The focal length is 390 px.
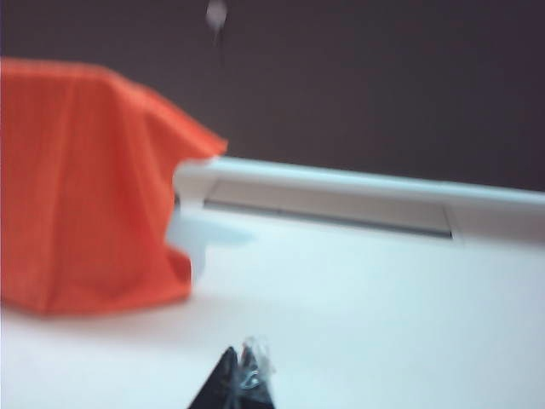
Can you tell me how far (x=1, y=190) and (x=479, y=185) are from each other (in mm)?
653

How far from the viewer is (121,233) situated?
415 mm

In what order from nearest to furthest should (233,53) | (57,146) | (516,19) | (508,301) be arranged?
(57,146) < (508,301) < (516,19) < (233,53)

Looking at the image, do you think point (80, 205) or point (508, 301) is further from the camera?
point (508, 301)

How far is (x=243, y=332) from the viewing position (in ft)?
1.298

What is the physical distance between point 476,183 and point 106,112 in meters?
0.552

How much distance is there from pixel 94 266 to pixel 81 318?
0.055 meters

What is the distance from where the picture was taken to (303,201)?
2.043 ft

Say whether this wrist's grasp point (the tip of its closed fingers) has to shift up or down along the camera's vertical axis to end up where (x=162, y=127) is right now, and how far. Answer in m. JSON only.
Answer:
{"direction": "up", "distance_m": 0.113}

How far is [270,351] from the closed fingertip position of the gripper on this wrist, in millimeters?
301

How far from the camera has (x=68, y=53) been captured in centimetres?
65.7

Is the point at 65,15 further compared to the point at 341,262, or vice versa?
the point at 65,15

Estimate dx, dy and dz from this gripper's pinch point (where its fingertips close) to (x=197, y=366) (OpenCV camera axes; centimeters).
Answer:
(-6.5, 11.4, 26.4)

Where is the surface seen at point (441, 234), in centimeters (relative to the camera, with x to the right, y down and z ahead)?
(23.5, 4.5, 55.7)

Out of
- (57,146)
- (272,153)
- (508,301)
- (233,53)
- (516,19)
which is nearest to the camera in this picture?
(57,146)

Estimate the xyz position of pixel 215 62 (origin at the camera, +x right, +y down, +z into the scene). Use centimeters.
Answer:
(-9.7, -22.2, 61.4)

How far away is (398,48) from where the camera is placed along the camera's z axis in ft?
1.801

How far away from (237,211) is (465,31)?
0.403m

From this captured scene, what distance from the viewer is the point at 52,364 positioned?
1.171 ft

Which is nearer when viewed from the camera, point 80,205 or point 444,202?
point 80,205

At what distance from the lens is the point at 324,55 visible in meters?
0.574

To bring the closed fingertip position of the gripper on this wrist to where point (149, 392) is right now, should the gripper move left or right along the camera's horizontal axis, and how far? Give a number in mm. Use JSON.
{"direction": "left", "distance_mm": 102}

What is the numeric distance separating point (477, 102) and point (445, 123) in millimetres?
49

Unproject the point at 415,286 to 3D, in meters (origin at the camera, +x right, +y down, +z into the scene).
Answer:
(0.164, 0.099, 0.462)

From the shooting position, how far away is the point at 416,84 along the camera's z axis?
0.569 m

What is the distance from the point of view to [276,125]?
2.126 ft

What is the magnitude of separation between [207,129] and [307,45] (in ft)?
0.734
